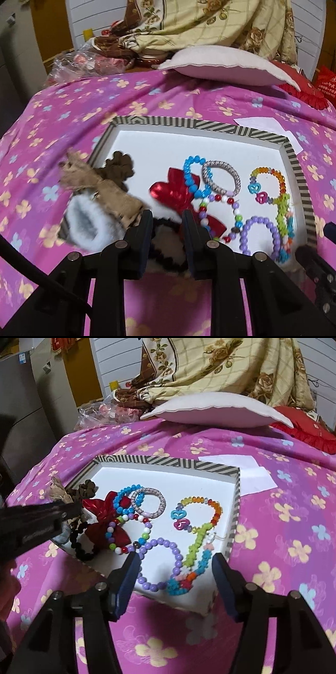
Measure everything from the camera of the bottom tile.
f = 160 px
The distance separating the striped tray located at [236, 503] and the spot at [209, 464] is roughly 10 cm.
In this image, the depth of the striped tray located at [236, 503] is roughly 20 cm.
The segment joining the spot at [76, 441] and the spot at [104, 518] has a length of 60 cm.
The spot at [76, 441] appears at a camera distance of 61 cm.
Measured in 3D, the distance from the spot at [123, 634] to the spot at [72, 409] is 173 cm.
